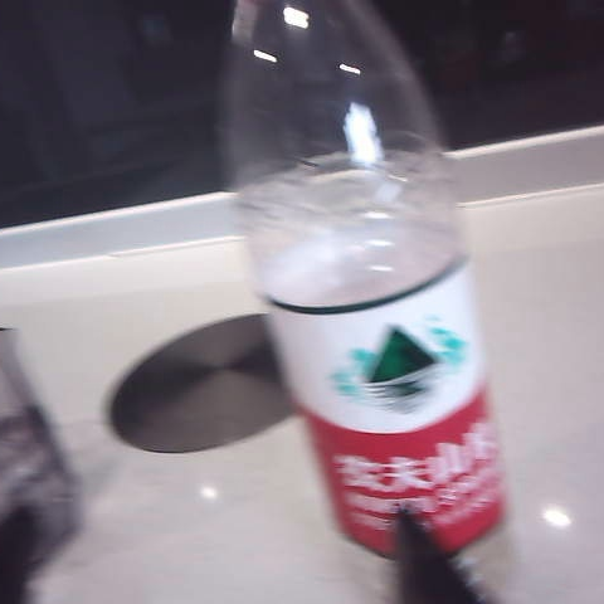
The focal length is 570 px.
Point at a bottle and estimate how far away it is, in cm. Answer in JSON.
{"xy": [337, 166], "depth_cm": 14.8}
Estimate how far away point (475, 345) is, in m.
0.170
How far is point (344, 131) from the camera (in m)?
0.147
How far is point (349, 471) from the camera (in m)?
0.180
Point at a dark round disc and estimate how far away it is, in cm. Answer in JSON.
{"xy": [206, 390], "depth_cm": 37.6}
